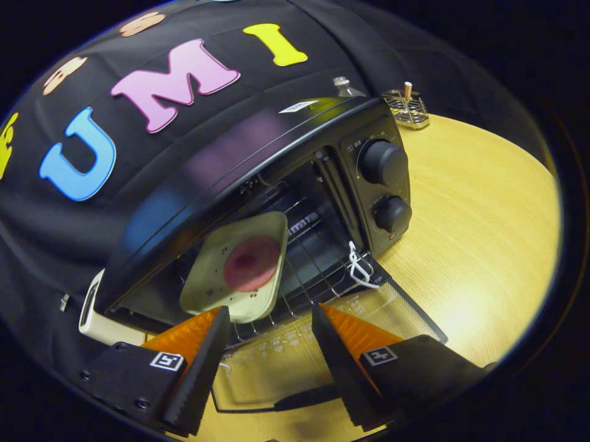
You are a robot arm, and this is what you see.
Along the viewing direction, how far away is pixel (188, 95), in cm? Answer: Looks like 45.2 centimetres.
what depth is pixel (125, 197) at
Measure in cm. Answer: I'd estimate 49.8 centimetres.
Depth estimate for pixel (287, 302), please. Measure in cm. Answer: Roughly 21.4 centimetres from the viewpoint.
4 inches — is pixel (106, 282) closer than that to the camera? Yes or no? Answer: no
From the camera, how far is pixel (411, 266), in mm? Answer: 214 millimetres from the camera.
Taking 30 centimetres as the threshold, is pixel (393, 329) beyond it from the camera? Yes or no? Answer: no
